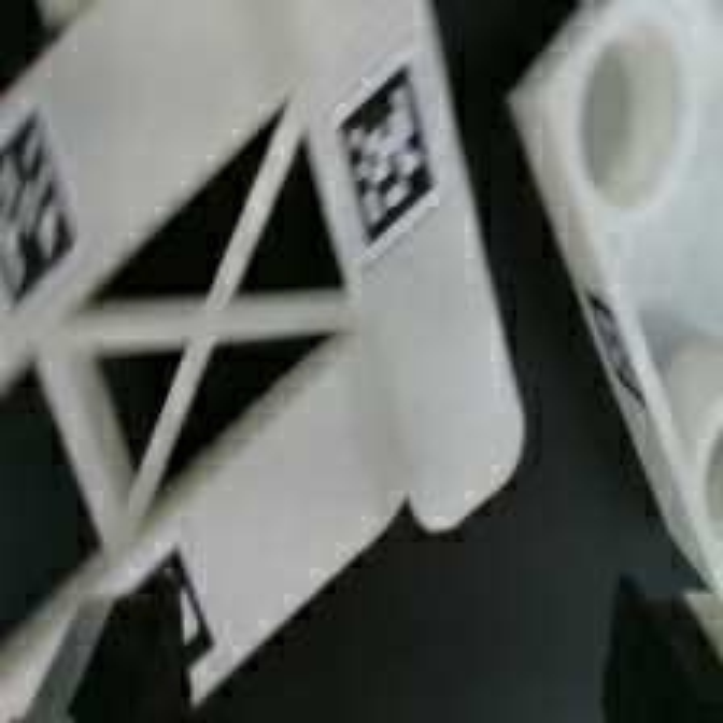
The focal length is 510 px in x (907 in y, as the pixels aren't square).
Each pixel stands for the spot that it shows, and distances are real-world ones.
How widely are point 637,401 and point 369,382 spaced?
77mm

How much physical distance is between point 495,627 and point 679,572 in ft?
0.207

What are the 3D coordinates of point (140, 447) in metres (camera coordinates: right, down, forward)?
(-0.075, 0.017, 0.169)

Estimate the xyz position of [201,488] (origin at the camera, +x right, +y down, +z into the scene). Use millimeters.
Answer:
(-45, 21, 141)

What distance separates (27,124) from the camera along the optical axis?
0.128 metres

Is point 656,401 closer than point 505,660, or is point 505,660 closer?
point 656,401

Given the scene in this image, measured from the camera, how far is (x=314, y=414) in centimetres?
13.8

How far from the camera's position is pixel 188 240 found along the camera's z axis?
0.159 m

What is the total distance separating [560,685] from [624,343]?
8.1cm

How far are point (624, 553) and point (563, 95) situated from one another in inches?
3.77

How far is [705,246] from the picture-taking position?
158mm

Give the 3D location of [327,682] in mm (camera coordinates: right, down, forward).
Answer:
(-14, 65, 181)

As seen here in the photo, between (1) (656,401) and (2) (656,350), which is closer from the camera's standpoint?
(1) (656,401)

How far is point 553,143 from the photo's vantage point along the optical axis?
131mm

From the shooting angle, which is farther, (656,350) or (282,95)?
(656,350)

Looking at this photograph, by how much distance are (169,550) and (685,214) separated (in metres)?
0.163

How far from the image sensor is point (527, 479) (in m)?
0.170

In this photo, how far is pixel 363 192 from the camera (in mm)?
138

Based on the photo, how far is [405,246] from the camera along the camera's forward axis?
5.52 inches

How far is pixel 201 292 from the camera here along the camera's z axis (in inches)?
6.35

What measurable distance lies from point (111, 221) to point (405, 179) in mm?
76
